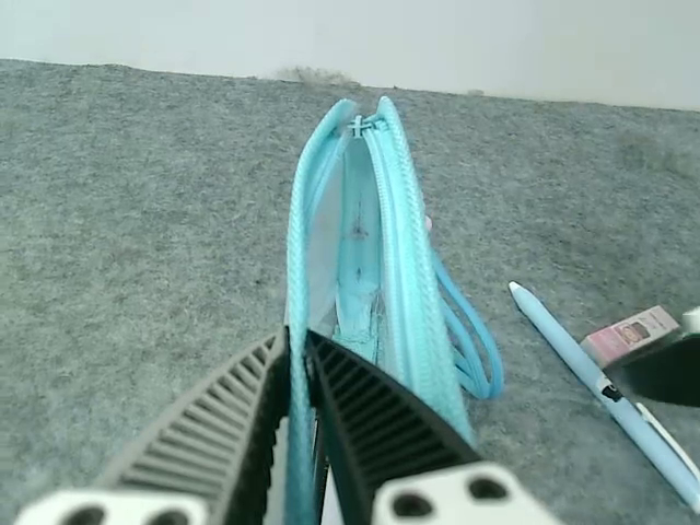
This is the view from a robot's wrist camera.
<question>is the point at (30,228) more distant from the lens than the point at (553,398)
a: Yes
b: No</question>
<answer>a: Yes</answer>
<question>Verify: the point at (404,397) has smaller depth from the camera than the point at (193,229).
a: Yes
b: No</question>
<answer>a: Yes</answer>
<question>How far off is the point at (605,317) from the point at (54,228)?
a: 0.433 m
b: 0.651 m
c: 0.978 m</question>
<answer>a: 0.433 m</answer>
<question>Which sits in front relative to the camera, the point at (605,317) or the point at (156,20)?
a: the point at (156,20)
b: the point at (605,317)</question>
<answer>b: the point at (605,317)</answer>
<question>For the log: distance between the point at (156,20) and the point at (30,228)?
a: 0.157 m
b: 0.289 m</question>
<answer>b: 0.289 m</answer>
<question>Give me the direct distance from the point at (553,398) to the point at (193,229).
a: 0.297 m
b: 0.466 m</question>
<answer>a: 0.297 m</answer>
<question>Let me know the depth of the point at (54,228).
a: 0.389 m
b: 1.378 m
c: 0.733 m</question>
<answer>a: 0.389 m</answer>
